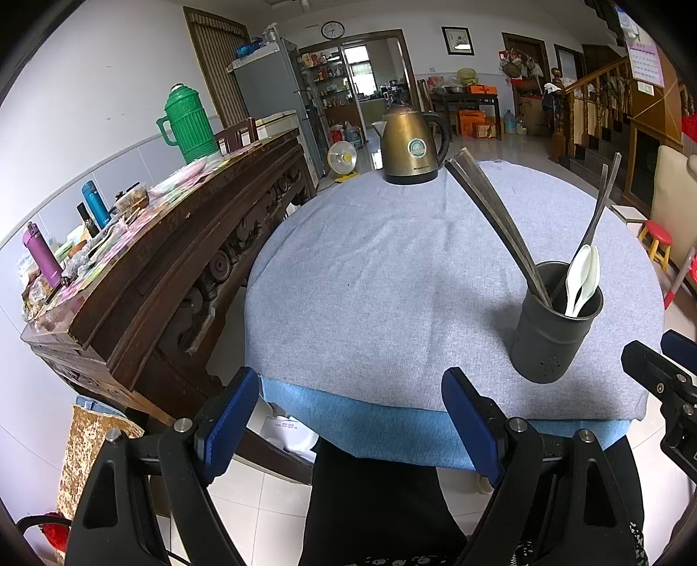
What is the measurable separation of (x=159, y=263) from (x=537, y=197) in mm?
757

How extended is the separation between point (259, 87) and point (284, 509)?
10.908 ft

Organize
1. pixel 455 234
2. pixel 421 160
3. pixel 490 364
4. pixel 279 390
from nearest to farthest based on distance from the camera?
1. pixel 490 364
2. pixel 279 390
3. pixel 455 234
4. pixel 421 160

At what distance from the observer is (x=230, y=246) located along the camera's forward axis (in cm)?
51.2

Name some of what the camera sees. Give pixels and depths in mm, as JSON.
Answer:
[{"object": "dark wooden sideboard", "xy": [174, 244], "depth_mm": 335}, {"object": "brass kettle", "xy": [412, 148], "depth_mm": 584}, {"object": "grey-blue cloth", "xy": [392, 261], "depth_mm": 422}, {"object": "green thermos", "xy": [187, 126], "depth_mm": 604}]

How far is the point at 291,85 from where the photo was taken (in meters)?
2.077

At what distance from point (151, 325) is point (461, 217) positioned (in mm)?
551

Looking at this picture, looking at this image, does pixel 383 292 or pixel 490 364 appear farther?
pixel 383 292

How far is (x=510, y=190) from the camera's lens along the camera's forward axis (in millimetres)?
528

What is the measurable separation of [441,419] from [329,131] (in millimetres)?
4096

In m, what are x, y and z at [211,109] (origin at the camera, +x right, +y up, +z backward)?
(-1.211, 1.673, -1.701)

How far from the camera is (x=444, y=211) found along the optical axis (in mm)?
506

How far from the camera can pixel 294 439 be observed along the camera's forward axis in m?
0.628

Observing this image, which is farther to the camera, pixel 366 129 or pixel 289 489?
pixel 366 129

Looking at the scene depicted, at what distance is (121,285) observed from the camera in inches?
9.28

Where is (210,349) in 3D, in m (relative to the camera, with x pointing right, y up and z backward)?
(-0.226, -0.084, -0.394)

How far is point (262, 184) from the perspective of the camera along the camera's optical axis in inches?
24.21

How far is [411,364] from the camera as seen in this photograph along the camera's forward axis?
28.2 centimetres
